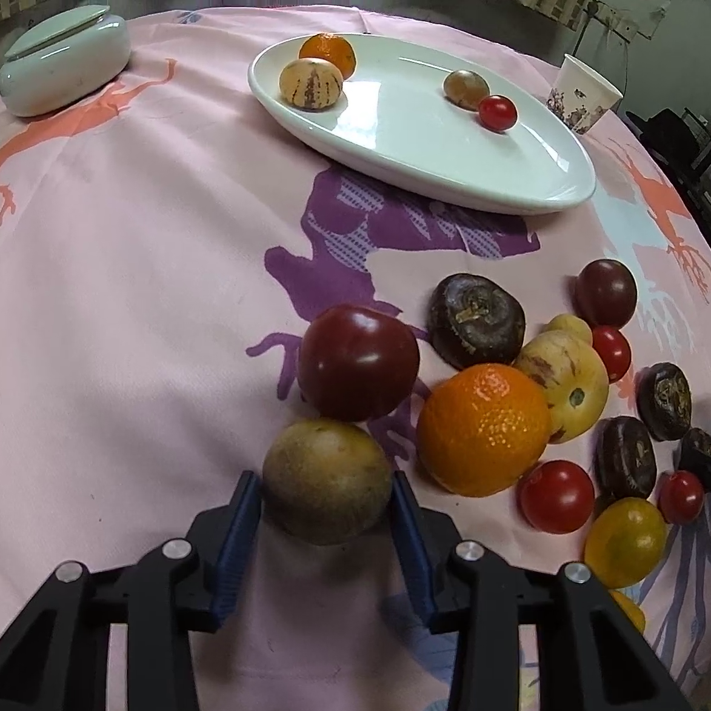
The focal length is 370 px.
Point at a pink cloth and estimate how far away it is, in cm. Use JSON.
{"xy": [79, 363], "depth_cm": 13.1}
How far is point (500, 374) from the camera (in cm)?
11.0
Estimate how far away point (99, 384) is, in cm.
13.0
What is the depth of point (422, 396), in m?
0.143
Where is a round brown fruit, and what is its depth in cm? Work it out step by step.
Pixel: (327, 479)
Edges: (262, 482), (391, 482)
Span in pixels = 391 − 262 = 129 px
Actual span ≈ 3.9 cm
Distance = focal length × actual span / span in pixels = 370 × 3.9 / 129 = 11.2 cm
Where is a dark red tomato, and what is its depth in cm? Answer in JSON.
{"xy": [358, 363], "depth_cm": 11.0}
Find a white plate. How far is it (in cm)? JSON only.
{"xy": [443, 163], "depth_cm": 19.4}
